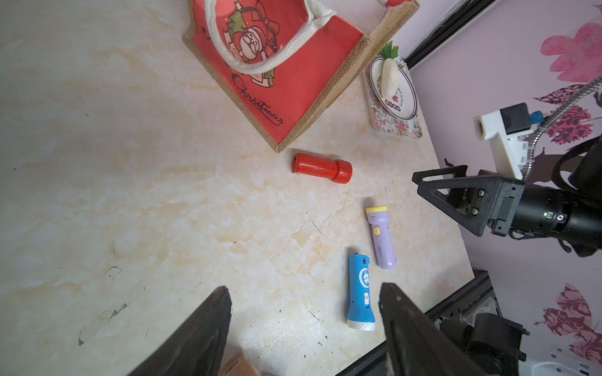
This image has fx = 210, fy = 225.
The spot at pixel (141, 112) appears at a camera distance of 308 mm.
Of the spot at pixel (493, 264) and the spot at pixel (488, 353), the shallower in depth is the spot at pixel (488, 353).
Looking through the camera, the spot at pixel (74, 121) is about 268 mm away.
The scene depth at the spot at pixel (287, 195) is 391 mm.
In the depth comparison of the spot at pixel (504, 321) and the spot at pixel (206, 19), the closer one is the spot at pixel (206, 19).
The spot at pixel (287, 195) and the spot at pixel (74, 121) sit about 306 mm from each other.
Going straight from the spot at pixel (493, 264) to the spot at pixel (206, 19) covers 935 mm.
